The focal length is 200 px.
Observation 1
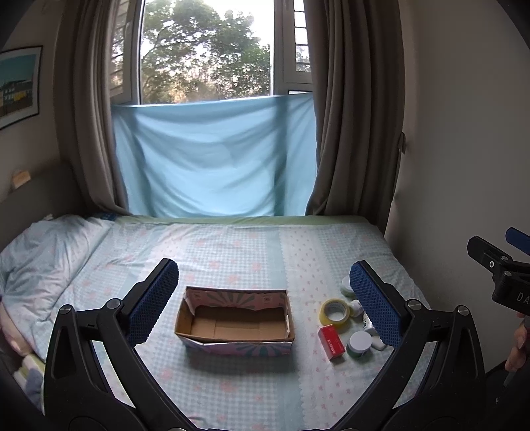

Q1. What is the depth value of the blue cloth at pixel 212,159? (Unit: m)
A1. 1.151 m or so.

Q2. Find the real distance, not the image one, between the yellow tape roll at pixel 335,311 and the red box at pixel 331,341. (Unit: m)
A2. They're about 0.133 m apart.

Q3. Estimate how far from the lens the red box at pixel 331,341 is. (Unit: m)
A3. It's roughly 0.456 m from the lens.

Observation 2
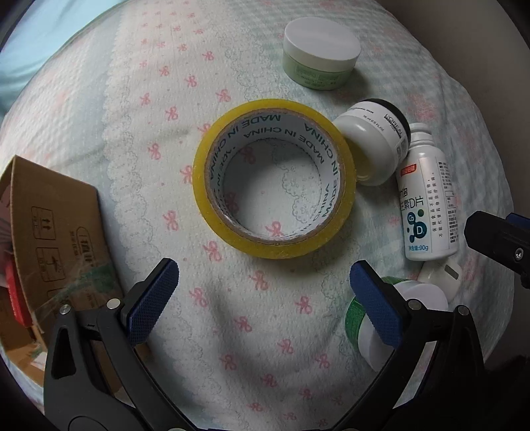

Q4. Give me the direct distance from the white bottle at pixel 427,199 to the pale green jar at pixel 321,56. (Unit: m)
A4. It comes to 0.131 m.

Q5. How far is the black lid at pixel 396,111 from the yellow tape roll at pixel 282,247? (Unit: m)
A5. About 0.116 m.

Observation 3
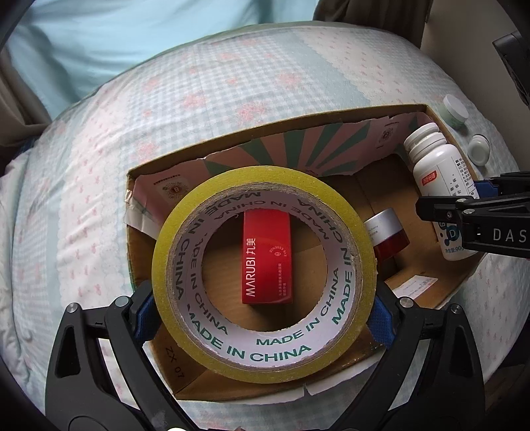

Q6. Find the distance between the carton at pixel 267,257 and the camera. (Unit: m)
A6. The carton at pixel 267,257 sits about 0.162 m away.

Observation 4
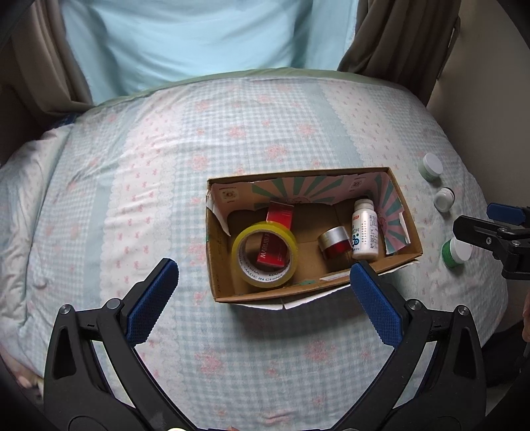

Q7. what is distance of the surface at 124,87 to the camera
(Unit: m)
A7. The depth is 0.735 m.

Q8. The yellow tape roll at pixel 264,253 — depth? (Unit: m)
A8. Maybe 0.297 m.

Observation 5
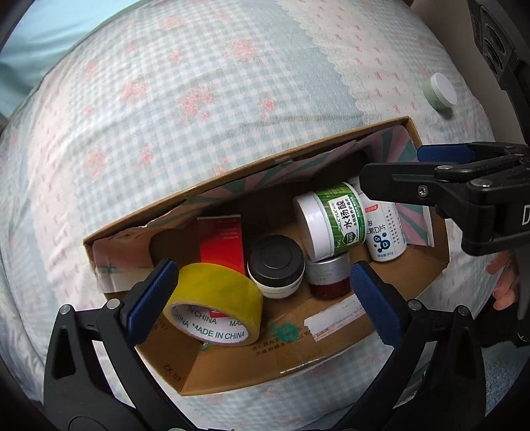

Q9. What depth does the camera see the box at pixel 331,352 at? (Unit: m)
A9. Around 0.133 m.

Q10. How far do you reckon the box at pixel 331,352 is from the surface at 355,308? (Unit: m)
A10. Close to 0.053 m.

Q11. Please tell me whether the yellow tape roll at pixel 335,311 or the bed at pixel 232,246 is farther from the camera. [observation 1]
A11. It's the bed.

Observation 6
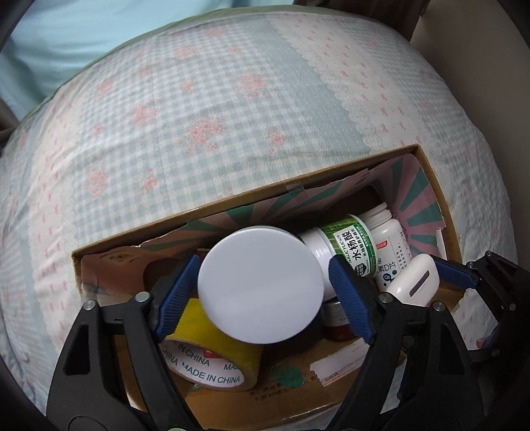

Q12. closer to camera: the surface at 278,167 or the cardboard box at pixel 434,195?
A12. The cardboard box at pixel 434,195 is the nearer one.

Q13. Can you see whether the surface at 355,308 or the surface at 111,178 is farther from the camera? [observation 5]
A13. The surface at 111,178 is farther.

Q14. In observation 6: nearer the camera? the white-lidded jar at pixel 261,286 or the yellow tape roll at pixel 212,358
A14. The white-lidded jar is closer.

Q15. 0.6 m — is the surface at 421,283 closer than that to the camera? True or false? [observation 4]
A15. True.

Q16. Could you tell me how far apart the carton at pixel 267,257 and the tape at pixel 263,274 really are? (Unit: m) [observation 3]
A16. Close to 0.014 m.

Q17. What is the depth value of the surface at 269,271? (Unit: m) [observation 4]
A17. That's 0.311 m.

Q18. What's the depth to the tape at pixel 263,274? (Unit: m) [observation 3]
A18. I'd say 0.157 m.

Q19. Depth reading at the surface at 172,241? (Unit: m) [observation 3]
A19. The surface at 172,241 sits about 0.076 m away.

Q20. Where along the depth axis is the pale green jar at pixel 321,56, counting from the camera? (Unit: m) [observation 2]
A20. 0.122 m, roughly.

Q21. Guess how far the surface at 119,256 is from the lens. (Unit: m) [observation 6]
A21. I'd estimate 0.132 m.

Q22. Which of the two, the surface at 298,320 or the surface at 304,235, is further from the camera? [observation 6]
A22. That would be the surface at 304,235.

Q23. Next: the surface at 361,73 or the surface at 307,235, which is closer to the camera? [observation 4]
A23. The surface at 307,235 is closer to the camera.

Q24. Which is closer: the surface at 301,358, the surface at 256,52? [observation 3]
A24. The surface at 301,358 sits closer.

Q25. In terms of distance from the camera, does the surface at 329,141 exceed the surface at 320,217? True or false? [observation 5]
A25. False.

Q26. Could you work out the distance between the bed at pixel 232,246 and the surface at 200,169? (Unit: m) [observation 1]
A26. About 0.549 m apart.

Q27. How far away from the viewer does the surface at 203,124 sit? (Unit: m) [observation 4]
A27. Maybe 0.481 m.

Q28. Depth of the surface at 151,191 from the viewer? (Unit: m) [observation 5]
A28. Depth: 0.215 m.

